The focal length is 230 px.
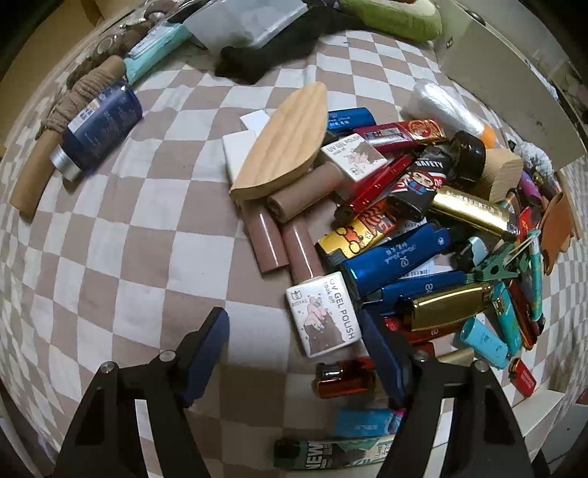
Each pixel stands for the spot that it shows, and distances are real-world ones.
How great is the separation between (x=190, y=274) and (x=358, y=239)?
9.9 centimetres

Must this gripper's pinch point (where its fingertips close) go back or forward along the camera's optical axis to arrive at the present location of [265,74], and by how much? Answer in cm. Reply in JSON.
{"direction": "forward", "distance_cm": 4.0}

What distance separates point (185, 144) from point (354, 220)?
135mm

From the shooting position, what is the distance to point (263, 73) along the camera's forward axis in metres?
0.167

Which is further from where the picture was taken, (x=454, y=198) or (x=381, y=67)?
(x=381, y=67)

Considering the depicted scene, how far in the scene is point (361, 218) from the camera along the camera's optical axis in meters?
0.125

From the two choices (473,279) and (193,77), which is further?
(193,77)

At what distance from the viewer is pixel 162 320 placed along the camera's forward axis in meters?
0.115

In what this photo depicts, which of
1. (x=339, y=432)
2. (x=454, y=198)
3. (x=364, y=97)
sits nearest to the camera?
(x=339, y=432)

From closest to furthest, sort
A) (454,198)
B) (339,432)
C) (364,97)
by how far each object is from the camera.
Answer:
(339,432)
(454,198)
(364,97)

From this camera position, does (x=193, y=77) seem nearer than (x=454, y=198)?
No

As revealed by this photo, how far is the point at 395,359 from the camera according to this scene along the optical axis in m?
0.067

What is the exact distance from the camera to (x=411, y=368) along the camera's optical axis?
64 mm

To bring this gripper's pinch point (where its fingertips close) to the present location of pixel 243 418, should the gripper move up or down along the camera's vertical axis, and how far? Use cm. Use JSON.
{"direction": "down", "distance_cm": 6.4}

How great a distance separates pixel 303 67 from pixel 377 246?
0.634 feet

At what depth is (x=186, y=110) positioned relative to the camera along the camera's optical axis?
0.153m

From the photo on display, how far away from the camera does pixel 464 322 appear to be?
0.118 metres

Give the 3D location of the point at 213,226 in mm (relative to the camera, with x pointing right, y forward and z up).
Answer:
(-48, 132, 16)

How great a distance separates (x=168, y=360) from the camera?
0.066 m

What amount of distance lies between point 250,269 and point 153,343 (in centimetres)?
7.8

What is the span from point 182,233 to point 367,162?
12.3 cm

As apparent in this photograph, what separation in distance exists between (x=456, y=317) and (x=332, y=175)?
11.8 cm

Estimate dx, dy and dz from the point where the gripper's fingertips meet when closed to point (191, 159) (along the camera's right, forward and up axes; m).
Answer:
(-0.072, 0.011, 0.101)

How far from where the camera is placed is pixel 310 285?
0.369ft

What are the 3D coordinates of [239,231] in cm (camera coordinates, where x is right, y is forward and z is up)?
(-3.2, 13.3, 1.3)

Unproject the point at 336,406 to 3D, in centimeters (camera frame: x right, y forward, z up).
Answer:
(2.7, 11.2, -9.3)

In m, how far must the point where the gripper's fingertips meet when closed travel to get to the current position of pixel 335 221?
0.061
